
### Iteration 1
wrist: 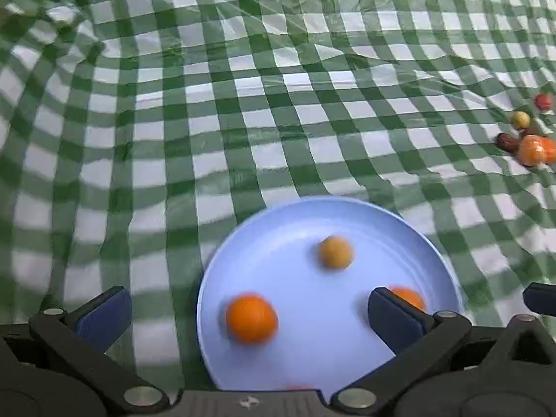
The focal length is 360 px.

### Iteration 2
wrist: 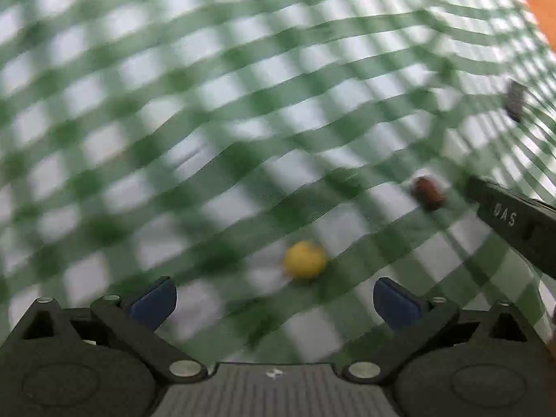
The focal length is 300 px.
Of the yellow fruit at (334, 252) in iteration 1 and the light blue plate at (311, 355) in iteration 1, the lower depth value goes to the light blue plate.
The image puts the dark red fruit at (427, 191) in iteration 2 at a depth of 24.3cm.
